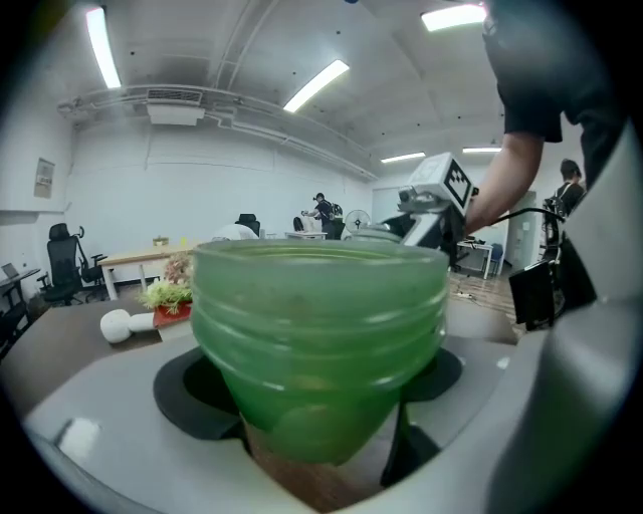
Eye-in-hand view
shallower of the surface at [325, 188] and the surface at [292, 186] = The surface at [292, 186].
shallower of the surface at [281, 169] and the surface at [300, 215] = The surface at [281, 169].
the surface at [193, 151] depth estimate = 2.05 m.
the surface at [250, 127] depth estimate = 2.19 m.
